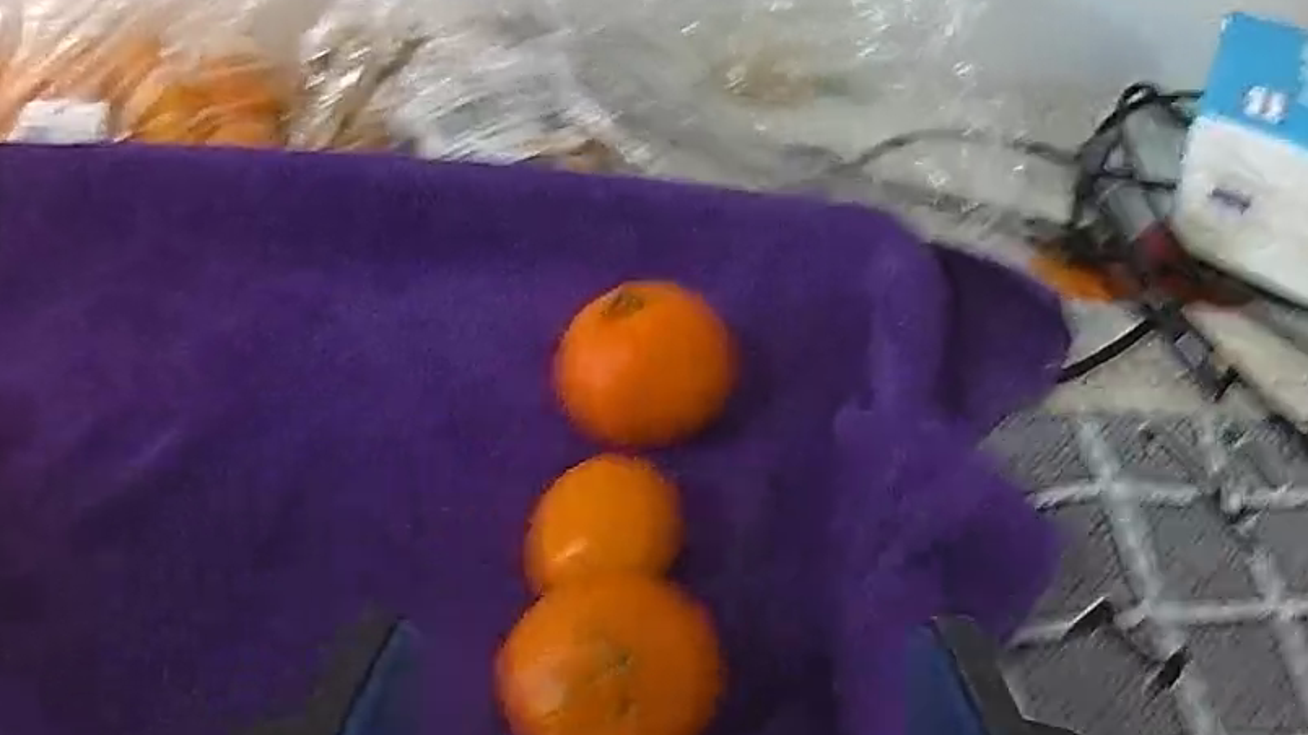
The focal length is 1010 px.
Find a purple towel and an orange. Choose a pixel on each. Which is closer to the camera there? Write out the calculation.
Purple towel: at (259, 381), depth ≈ 27.0 cm
Orange: at (612, 675), depth ≈ 17.6 cm
Comparison: 17.6 < 27.0
Closer: orange
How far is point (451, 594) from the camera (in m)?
0.223
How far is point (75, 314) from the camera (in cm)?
28.8
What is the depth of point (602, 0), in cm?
33.9
